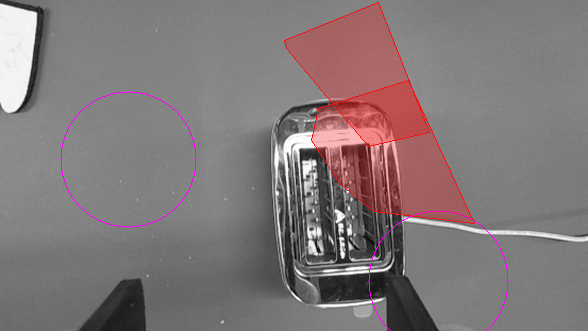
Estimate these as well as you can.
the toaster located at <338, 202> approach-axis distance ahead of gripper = 323 millimeters
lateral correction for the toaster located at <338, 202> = Right
